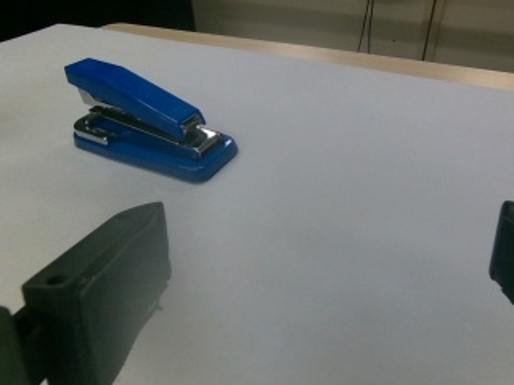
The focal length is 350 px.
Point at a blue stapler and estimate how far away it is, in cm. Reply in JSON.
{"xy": [142, 127], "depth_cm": 25.1}
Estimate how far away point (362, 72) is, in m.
0.37
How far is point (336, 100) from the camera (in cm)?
32.2
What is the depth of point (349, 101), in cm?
32.0
